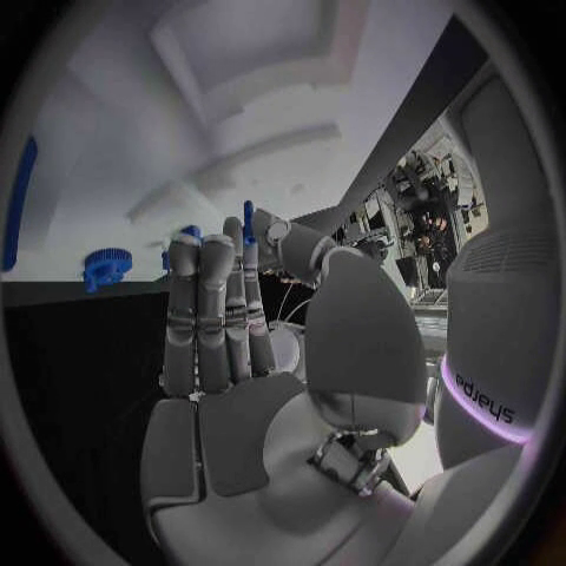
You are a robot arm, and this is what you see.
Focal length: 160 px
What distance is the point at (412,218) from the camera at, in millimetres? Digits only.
1905
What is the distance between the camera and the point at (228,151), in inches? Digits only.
3.5
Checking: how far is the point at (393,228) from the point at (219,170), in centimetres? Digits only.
327.1
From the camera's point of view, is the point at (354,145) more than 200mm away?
nope
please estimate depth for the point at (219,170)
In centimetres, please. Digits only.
10.0
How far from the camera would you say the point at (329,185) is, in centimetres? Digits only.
17.9
